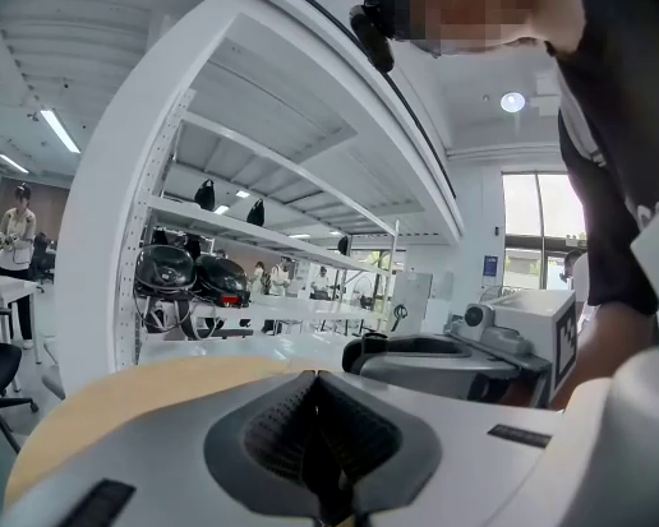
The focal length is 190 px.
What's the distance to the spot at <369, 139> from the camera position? About 5.6 ft.
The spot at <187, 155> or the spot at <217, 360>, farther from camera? That would be the spot at <187, 155>.
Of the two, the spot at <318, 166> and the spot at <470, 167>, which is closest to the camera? The spot at <318, 166> is the nearer one.
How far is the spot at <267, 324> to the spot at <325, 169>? My estimate is 9.7 ft.
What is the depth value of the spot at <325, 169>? I'd say 9.2 ft.
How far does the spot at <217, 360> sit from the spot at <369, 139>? Roughly 6.8 ft.
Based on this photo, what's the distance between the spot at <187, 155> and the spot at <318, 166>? 6.8 ft
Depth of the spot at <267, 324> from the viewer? Roughly 11.4 ft.
